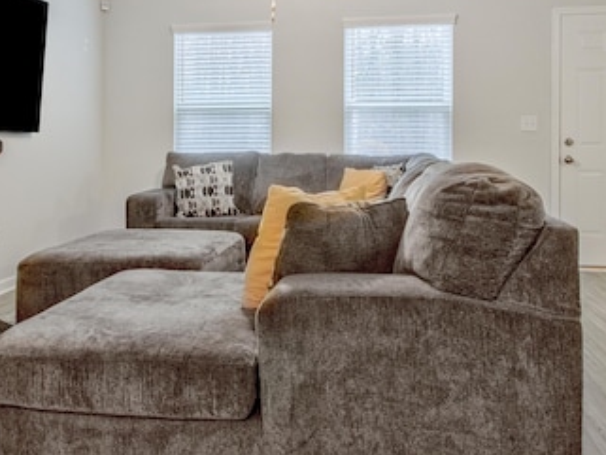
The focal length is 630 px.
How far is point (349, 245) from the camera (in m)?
1.772
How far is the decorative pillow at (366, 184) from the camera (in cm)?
258.6
